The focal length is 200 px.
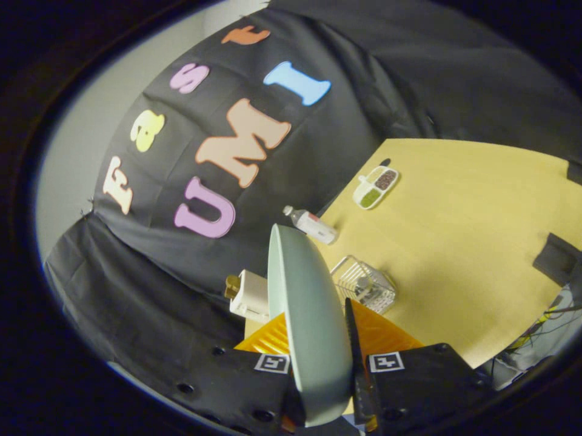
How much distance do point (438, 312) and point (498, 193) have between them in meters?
0.286

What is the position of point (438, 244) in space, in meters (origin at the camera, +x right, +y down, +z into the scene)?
(0.276, 0.058, 0.298)

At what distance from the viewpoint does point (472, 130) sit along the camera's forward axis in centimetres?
50.8

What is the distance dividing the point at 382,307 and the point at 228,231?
806mm

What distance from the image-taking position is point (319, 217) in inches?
34.59

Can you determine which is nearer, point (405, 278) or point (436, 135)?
point (405, 278)

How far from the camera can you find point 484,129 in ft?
1.462

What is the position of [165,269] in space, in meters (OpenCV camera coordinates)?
(-0.766, 0.328, 0.971)

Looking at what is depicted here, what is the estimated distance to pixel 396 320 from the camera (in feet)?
0.936

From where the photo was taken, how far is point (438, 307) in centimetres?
23.2

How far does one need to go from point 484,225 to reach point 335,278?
1.304 feet

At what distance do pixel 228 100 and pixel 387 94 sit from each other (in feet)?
2.205

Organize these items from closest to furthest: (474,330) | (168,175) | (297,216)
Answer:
(474,330) → (297,216) → (168,175)

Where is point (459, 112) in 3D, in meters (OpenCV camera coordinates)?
(0.666, -0.546, 0.489)

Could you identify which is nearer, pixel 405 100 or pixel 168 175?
pixel 405 100

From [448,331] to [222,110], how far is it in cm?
106.8

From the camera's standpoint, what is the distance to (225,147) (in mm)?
781

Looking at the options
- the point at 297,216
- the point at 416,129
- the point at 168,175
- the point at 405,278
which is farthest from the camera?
the point at 168,175

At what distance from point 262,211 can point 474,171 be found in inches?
32.45

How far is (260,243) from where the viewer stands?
3.246 feet

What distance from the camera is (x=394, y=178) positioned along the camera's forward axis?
1.677 ft

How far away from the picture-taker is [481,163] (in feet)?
0.900

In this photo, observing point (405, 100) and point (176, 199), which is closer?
point (405, 100)
